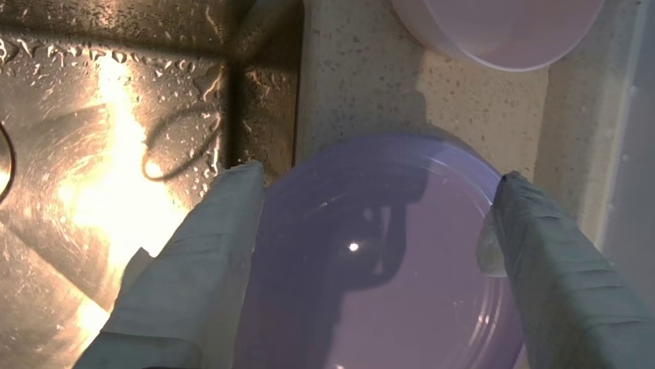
From where the picture was taken, pixel <322, 203> is about two hundred twenty-two millimetres away.
Going straight from pixel <400, 300> to pixel <522, 133> covers one hundred forty-three millimetres.
Pixel <388, 78> sits two hundred forty-five millimetres from the camera.
As the crow flies, pixel <322, 203> to pixel <388, 78> is eighty-five millimetres.
The distance from the camera to pixel <360, 207> is two hundred thirty-one millimetres.
Of pixel <291, 40> and pixel <522, 133>, the more remote from the camera is pixel <522, 133>.
Relative to the camera, pixel <503, 151> sits at a depth of two hundred eighty-two millimetres.
Seen from the camera, pixel <400, 300> lies at a depth of two hundred fifty-one millimetres.
